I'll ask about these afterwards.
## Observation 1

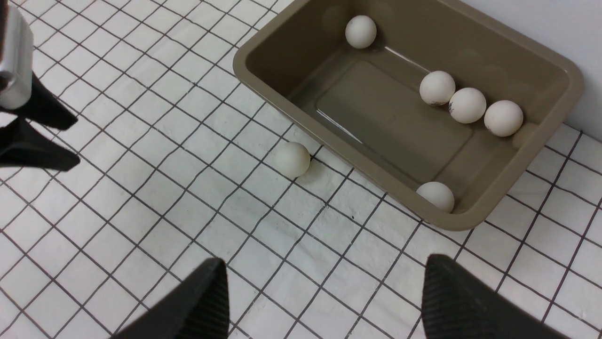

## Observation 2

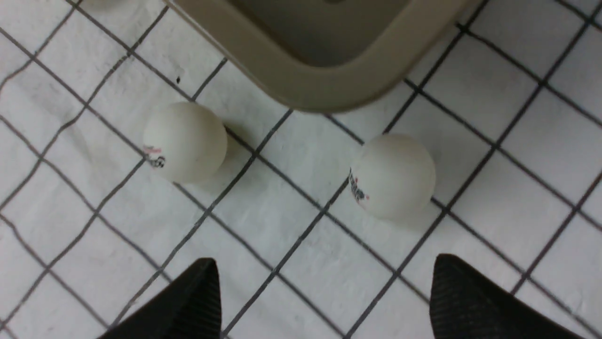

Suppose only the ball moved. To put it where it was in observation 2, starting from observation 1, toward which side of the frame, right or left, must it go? left
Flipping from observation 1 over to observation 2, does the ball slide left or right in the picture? left
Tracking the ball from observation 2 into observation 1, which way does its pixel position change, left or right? right
